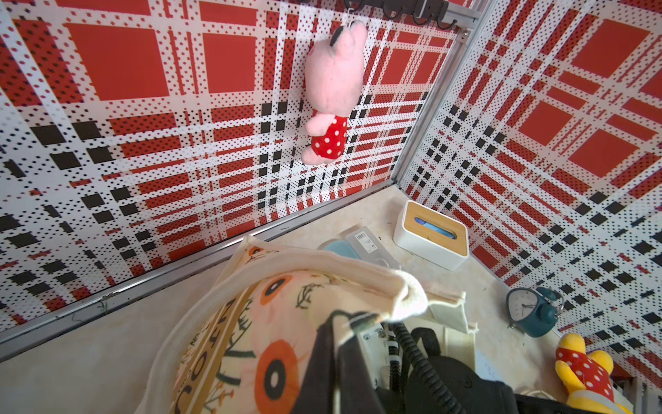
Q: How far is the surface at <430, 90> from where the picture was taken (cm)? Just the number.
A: 67.4
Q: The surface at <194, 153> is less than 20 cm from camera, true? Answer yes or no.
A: No
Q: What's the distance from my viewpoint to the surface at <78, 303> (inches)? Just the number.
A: 15.6
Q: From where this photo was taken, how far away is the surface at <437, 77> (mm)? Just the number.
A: 650
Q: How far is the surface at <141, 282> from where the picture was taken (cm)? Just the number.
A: 44.1
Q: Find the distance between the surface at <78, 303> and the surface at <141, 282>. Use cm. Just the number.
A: 8.6
